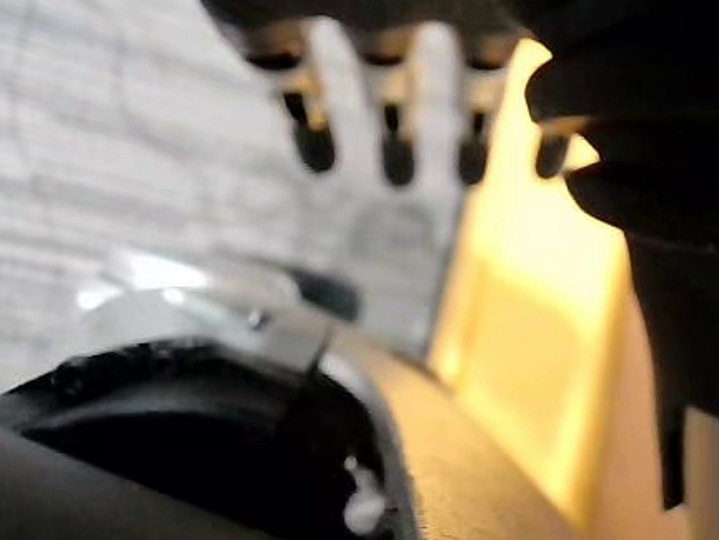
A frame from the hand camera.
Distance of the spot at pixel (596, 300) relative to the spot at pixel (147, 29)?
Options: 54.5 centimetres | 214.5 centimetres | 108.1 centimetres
54.5 centimetres
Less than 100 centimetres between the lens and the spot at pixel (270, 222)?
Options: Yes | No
Yes
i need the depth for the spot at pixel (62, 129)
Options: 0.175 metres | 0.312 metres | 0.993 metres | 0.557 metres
0.557 metres
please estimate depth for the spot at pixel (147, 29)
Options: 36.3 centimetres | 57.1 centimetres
57.1 centimetres
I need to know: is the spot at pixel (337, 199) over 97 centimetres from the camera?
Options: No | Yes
No
